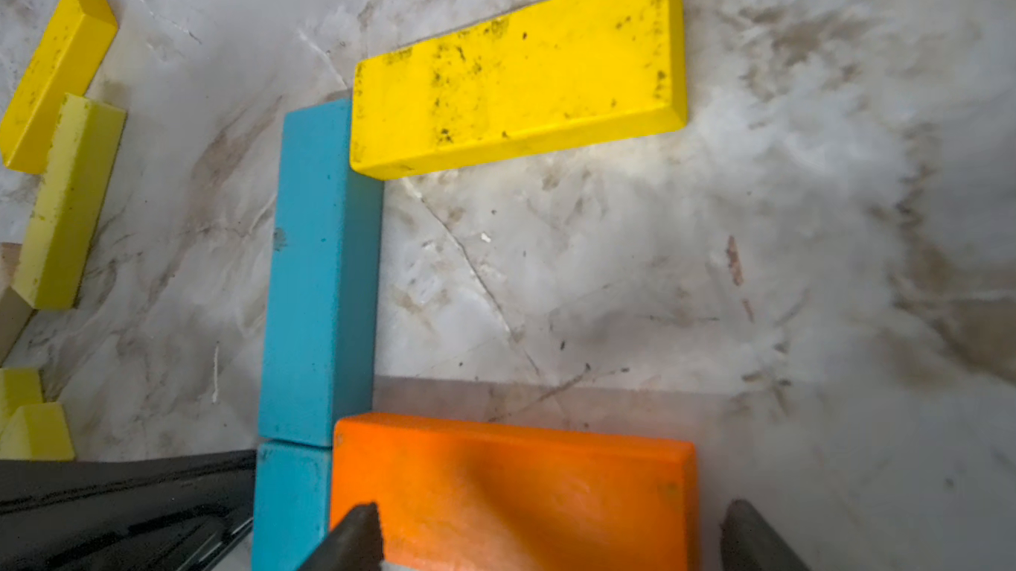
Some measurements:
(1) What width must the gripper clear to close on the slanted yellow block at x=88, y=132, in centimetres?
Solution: To grasp the slanted yellow block at x=88, y=132, the gripper must open about 3 cm.
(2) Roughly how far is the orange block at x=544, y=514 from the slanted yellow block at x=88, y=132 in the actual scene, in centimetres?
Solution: From the orange block at x=544, y=514 to the slanted yellow block at x=88, y=132 it is 25 cm.
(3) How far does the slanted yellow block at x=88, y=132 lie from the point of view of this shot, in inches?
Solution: Relative to the camera, the slanted yellow block at x=88, y=132 sits at a depth of 9 in.
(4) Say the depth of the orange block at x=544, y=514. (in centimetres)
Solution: From the viewpoint of this photo, the orange block at x=544, y=514 is 10 cm away.
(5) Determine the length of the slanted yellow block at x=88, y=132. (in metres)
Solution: The estimated length of the slanted yellow block at x=88, y=132 is 0.09 m.
